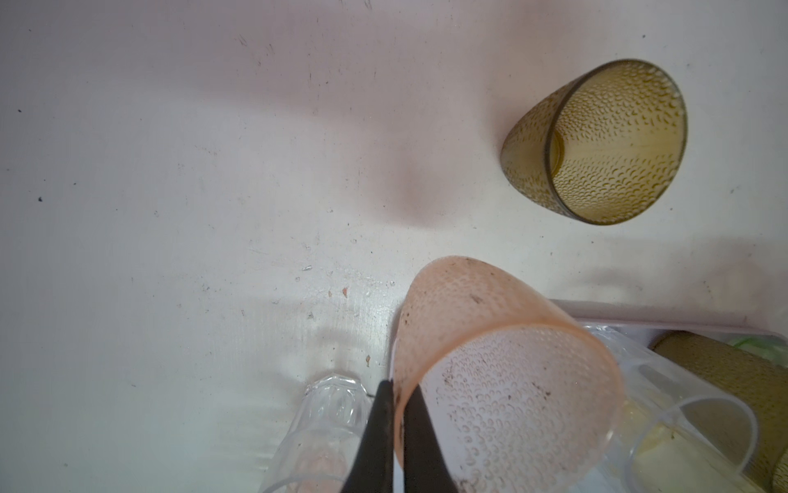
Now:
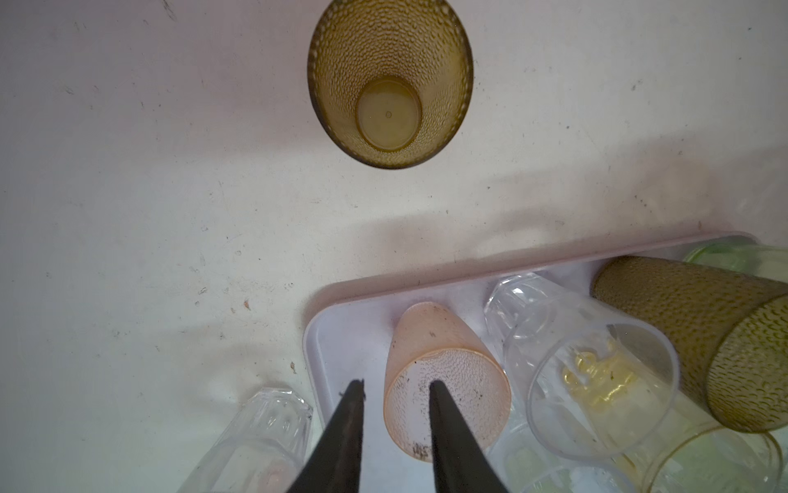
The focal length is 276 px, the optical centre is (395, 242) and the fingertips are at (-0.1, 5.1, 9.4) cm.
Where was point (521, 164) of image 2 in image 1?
[625, 229]
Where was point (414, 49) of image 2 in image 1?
[595, 112]
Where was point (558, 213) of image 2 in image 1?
[640, 279]
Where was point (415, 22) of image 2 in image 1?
[624, 97]
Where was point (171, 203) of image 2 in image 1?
[305, 178]
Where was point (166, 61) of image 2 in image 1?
[347, 44]
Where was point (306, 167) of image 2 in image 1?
[443, 181]
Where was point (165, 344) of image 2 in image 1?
[252, 310]
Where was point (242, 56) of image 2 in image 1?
[421, 62]
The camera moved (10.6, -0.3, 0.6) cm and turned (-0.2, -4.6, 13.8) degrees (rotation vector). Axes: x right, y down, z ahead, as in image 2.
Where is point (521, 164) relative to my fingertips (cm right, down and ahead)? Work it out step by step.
Match in image 1: (625, 229)
Lens distortion: small
Corrected for the turn = (625, 229) rotated by (0.2, 4.6, -13.8) degrees = (654, 166)
Shift in x = 654 − 521 = 133 px
Pixels from centre = 654 − 395 = 259 px
Depth = (focal length × move right − pixels from centre × move ahead) / shift = (276 × 10.6 − 259 × 0.6) / 133 = (2925.6 − 155.4) / 133 = 2770.2 / 133 = 20.8 cm
Right of the camera ≈ 9.5 cm
Down from the camera ≈ -5.5 cm
Offset = (right, down, depth) − fingertips = (9.5, -5.5, 20.8) − (-0.1, 5.1, 9.4) = (9.6, -10.6, 11.4) cm
Between the fingers? no
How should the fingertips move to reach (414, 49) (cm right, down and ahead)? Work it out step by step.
Match in image 1: (595, 112)
Lens distortion: small
Corrected for the turn = (595, 112) rotated by (0.2, 4.6, -13.8) degrees = (591, 54)
Shift in x = 591 − 414 = 177 px
Pixels from centre = 591 − 395 = 196 px
Depth = (focal length × move right − pixels from centre × move ahead) / shift = (276 × 10.6 − 196 × 0.6) / 177 = (2925.6 − 117.6) / 177 = 2808 / 177 = 15.9 cm
Right of the camera ≈ 1.1 cm
Down from the camera ≈ -10.4 cm
Offset = (right, down, depth) − fingertips = (1.1, -10.4, 15.9) − (-0.1, 5.1, 9.4) = (1.2, -15.5, 6.5) cm
Between the fingers? no
